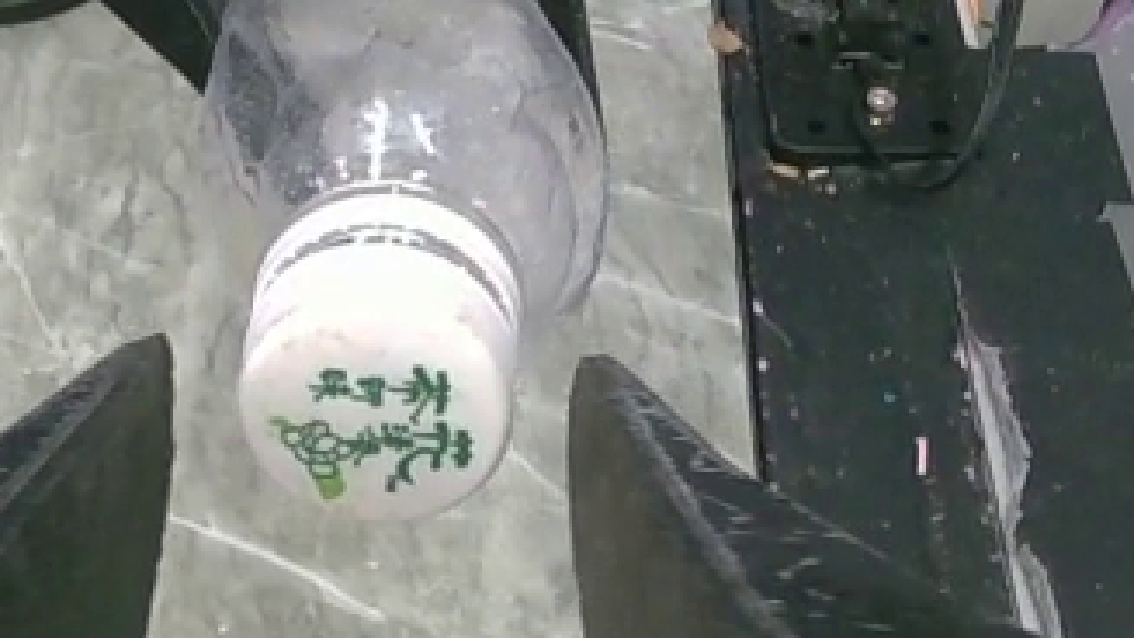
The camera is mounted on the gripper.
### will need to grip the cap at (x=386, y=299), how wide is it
About 2.8 cm.

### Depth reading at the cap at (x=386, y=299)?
About 13.9 cm.

